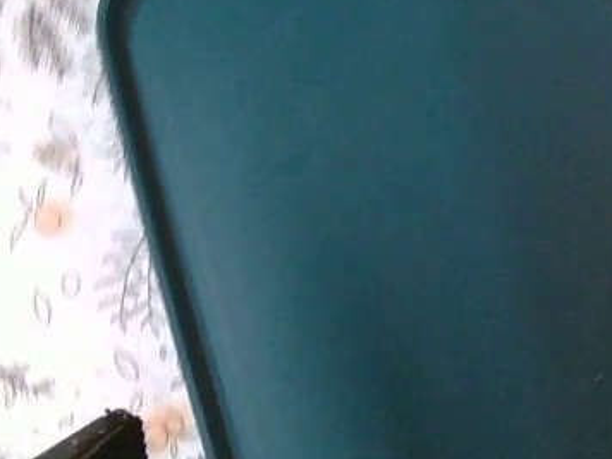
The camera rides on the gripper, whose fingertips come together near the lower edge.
From the jaws, how far left or right is the tray at (x=478, y=186), in centimeters?
It comes to 3 cm to the right.

how much further does the gripper need to advance to be level with the tray at (x=478, y=186)
Answer in centimeters.
About 16 cm, forward only.

